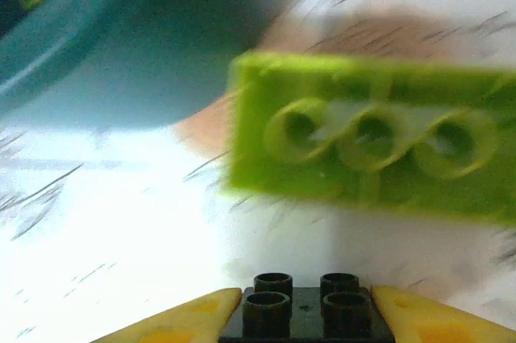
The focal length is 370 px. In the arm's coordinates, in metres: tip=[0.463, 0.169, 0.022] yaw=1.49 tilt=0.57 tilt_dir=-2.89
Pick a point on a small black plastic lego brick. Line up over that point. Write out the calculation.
Small black plastic lego brick: at (326, 341)
Where the gripper would land: (305, 307)
Offset right in the image ≈ 0.009 m
Offset up in the image ≈ 0.002 m
Image right, in the arm's axes = (cos(yaw), sin(yaw)) = (cos(1.49), sin(1.49)) = (0.081, 0.997)
Image up, in the arm's axes = (-sin(yaw), cos(yaw)) = (-0.997, 0.081)
Move = offset right × image right + offset up × image up = 0.009 × (0.081, 0.997) + 0.002 × (-0.997, 0.081) = (-0.001, 0.009) m
New position = tip + move = (0.463, 0.169) + (-0.001, 0.009) = (0.462, 0.178) m
Distance to move = √((-0.001)² + 0.009²) = 0.009 m
Already lined up (within 0.02 m)? 0.009 < 0.02, so yes
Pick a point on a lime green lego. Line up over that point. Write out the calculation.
Lime green lego: at (336, 130)
Where the gripper would land: (305, 307)
Offset right in the image ≈ 0.011 m
Offset up in the image ≈ 0.043 m
Image right, in the arm's axes = (cos(yaw), sin(yaw)) = (cos(1.49), sin(1.49)) = (0.081, 0.997)
Image up, in the arm's axes = (-sin(yaw), cos(yaw)) = (-0.997, 0.081)
Move = offset right × image right + offset up × image up = 0.011 × (0.081, 0.997) + 0.043 × (-0.997, 0.081) = (-0.042, 0.014) m
New position = tip + move = (0.463, 0.169) + (-0.042, 0.014) = (0.421, 0.183) m
Distance to move = √((-0.042)² + 0.014²) = 0.044 m
Already lined up (within 0.02 m)? 0.044 ≥ 0.02, so no
